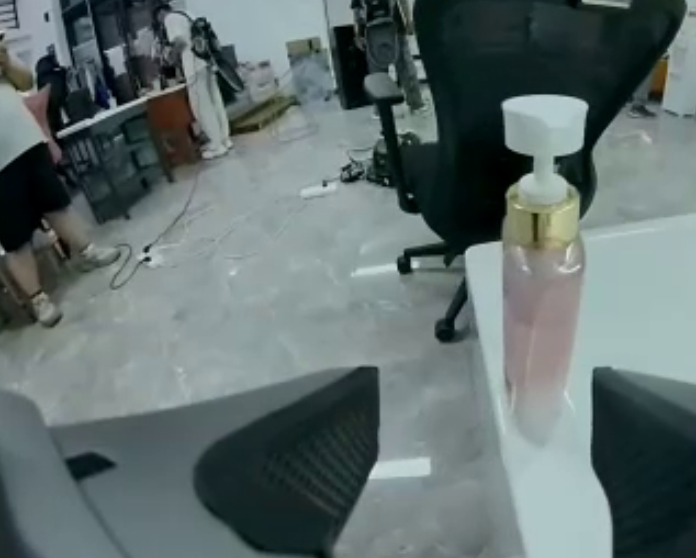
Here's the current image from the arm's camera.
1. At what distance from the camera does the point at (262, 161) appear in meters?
The depth is 2.88 m.
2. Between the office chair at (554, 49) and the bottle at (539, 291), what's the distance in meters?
Looks like 0.45 m.
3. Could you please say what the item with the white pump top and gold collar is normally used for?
It is normally used to hold and dispense a liquid or foam, such as soap or lotion.
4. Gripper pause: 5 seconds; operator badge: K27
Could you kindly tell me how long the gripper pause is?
The gripper pause is 5 seconds.
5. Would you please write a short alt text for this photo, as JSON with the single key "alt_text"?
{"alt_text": "A pink pump bottle on a white table, with a black office chair and people in a workspace behind it"}
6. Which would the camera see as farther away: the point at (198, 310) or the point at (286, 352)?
The point at (198, 310) is farther.
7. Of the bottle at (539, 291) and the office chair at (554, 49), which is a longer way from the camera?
The farther one is the office chair.
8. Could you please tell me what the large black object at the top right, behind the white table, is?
An office chair
